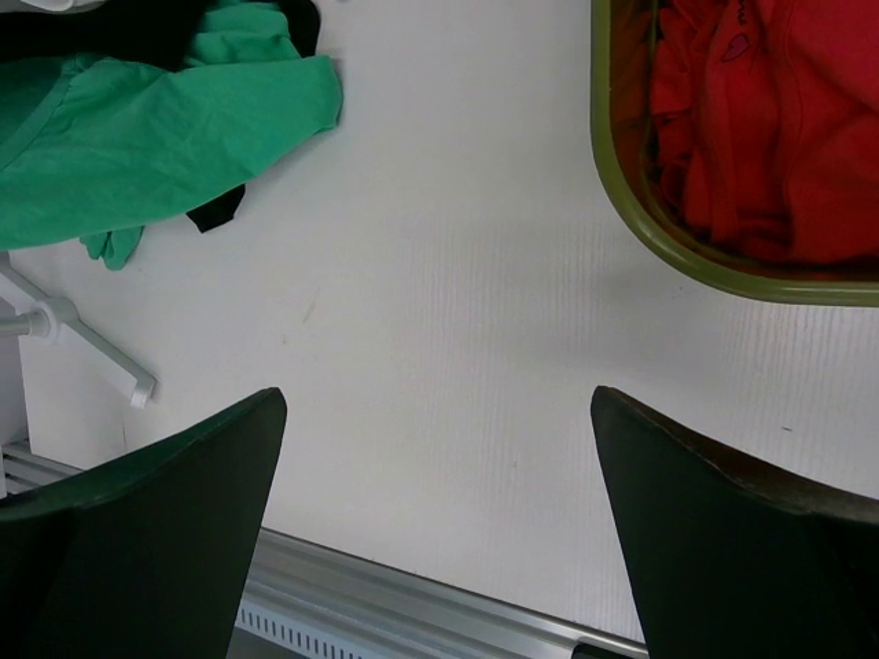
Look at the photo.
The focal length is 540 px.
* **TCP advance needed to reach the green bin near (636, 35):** 21.9 cm.
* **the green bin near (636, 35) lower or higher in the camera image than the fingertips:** Higher.
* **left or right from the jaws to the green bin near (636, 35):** Right.
